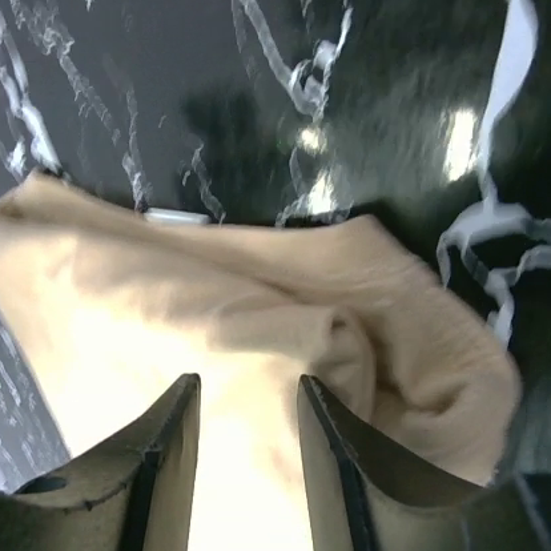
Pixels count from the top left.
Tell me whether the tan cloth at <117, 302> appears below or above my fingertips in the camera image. Above.
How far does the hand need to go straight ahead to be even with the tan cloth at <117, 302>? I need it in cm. Around 4.2 centimetres.
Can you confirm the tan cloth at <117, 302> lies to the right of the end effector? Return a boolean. False
